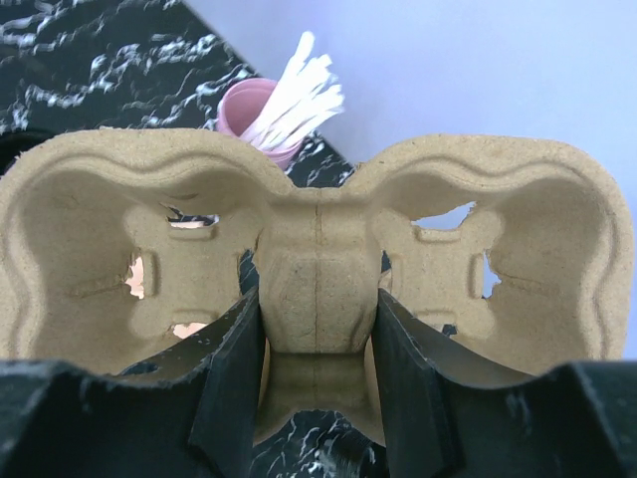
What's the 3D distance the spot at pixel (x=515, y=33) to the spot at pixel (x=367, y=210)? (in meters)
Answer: 0.385 m or so.
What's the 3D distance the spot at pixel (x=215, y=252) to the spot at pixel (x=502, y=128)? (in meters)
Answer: 0.433 m or so.
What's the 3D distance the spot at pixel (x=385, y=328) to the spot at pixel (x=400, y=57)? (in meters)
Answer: 0.464 m or so.
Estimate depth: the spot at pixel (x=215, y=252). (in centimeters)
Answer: About 15.7 cm from the camera.
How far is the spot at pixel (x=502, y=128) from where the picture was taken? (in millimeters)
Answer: It's roughly 471 mm from the lens.
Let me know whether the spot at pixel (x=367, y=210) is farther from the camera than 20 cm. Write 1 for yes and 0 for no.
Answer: 0
